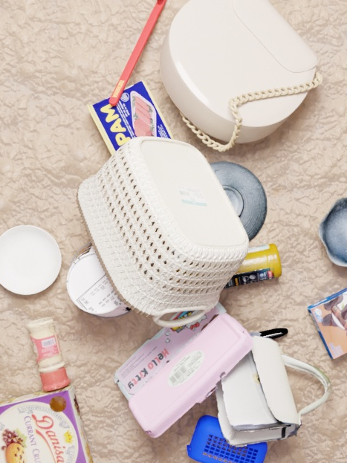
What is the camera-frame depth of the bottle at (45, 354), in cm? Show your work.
Opposite edges: (40, 318), (57, 390)
Physical size parallel to the image plane ≈ 11.1 cm
Size in the image = √((57 - 40)² + (390 - 318)²) = 74 px
Focal length ≈ 680 px
Distance = focal length × physical size / size in the image = 680 × 11.1 / 74 = 102.0 cm
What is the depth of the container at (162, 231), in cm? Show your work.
Opposite edges: (121, 146), (210, 309)
Physical size parallel to the image plane ≈ 25.3 cm
Size in the image = √((210 - 121)² + (309 - 146)²) = 186 px
Distance = focal length × physical size / size in the image = 680 × 25.3 / 186 = 92.5 cm
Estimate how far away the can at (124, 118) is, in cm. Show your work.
Opposite edges: (138, 81), (167, 138)
Physical size parallel to the image plane ≈ 9.4 cm
Size in the image = √((167 - 138)² + (138 - 81)²) = 64 px
Distance = focal length × physical size / size in the image = 680 × 9.4 / 64 = 99.9 cm
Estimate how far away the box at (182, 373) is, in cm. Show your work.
Opposite edges: (129, 408), (237, 321)
Physical size parallel to the image plane ≈ 20.4 cm
Size in the image = √((237 - 129)² + (408 - 321)²) = 139 px
Distance = focal length × physical size / size in the image = 680 × 20.4 / 139 = 99.8 cm
